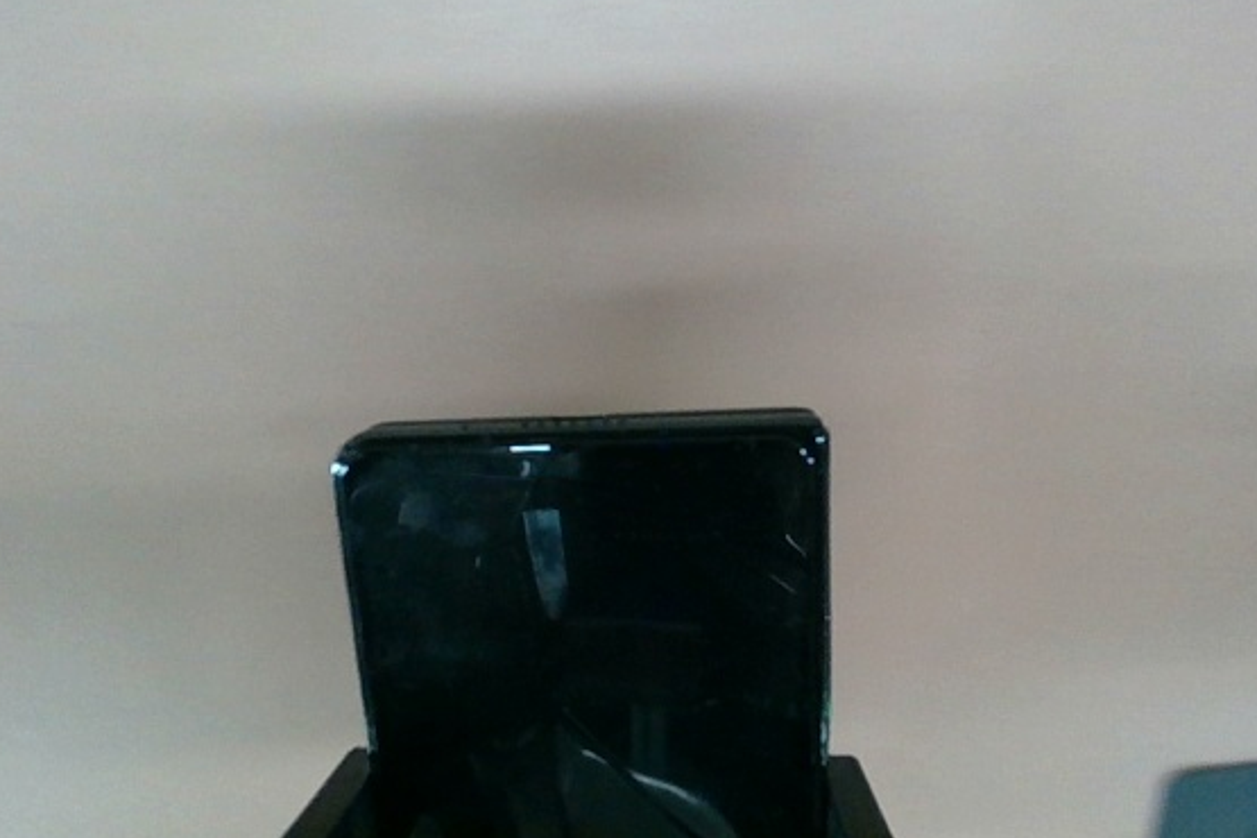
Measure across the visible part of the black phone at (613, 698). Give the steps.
Physical span ≈ 6.9 cm
Endpoints: (365, 698), (827, 698)
Span in pixels = 827 − 365 = 462 px
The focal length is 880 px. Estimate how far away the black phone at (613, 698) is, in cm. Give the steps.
Depth = focal length × physical span ÷ span in pixels = 880 × 6.9 ÷ 462 = 13.1 cm
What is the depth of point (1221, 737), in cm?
39.4
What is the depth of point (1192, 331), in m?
0.306
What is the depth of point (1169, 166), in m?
0.279
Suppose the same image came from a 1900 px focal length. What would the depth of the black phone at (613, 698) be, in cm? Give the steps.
Depth = focal length × physical span ÷ span in pixels = 1900 × 6.9 ÷ 462 = 28.4 cm
